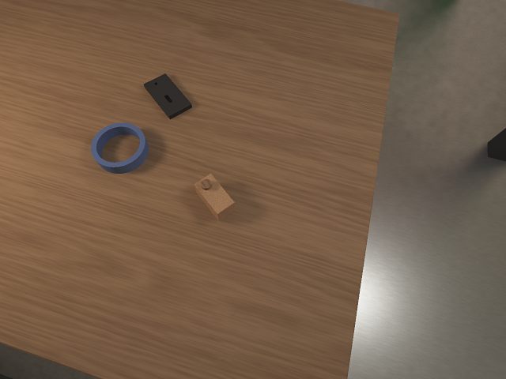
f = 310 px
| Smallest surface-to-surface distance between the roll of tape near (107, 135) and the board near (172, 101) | 6.1 cm |
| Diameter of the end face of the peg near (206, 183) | 1.7 cm |
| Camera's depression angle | 65° |
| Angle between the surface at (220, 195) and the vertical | 90° |
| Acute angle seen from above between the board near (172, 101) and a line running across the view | 53° |
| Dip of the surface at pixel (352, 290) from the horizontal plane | 0° |
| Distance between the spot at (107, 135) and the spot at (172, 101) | 13.9 cm |
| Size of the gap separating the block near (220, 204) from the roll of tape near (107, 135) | 11.7 cm |
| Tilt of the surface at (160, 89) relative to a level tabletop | 0° |
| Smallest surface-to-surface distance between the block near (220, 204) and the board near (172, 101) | 16.3 cm |
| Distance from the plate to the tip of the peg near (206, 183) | 0.8 cm |
